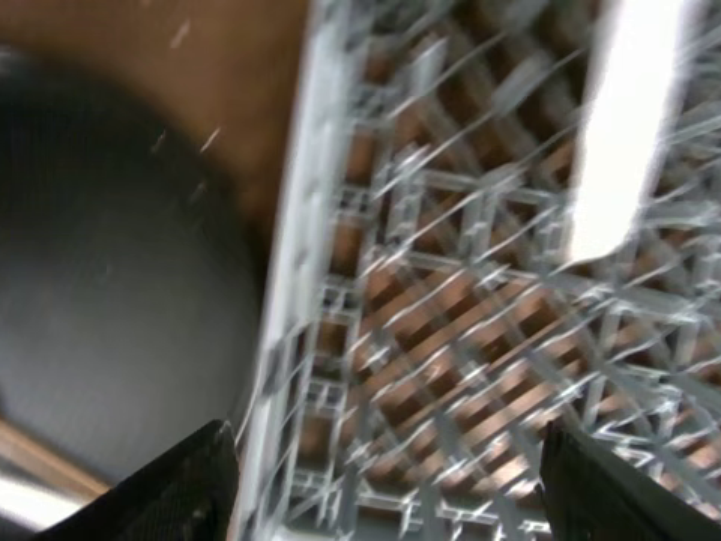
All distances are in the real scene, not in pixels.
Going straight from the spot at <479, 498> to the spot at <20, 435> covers 34.5 centimetres.
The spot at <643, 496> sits 6.2 centimetres from the camera.
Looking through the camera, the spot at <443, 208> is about 32.9 centimetres away.
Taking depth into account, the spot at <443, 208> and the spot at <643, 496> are 27.8 centimetres apart.
